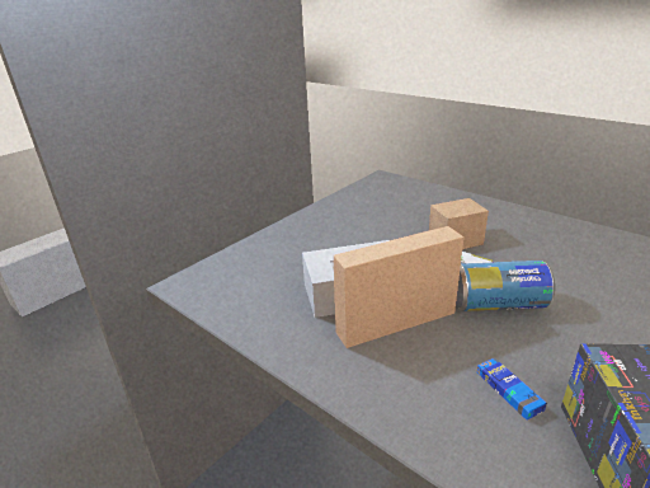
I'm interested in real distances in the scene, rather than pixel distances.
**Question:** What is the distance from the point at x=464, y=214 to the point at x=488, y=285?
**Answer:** ~18.7 centimetres.

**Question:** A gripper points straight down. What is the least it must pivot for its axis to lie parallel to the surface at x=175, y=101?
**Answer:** ~0 deg.

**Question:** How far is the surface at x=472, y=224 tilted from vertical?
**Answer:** ~0 deg.

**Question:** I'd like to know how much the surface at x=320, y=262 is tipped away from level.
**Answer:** ~0 deg.

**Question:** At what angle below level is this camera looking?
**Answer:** ~30 deg.

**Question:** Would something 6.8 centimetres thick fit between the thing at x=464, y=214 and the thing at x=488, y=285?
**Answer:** Yes.

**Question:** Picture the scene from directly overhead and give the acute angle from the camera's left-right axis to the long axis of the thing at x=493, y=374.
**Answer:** ~65 deg.

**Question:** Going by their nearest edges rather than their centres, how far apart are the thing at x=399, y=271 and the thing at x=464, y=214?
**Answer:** ~13.6 centimetres.

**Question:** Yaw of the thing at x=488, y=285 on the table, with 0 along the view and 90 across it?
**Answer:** ~89 deg.

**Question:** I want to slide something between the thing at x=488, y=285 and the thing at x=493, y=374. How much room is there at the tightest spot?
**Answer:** ~8.6 centimetres.

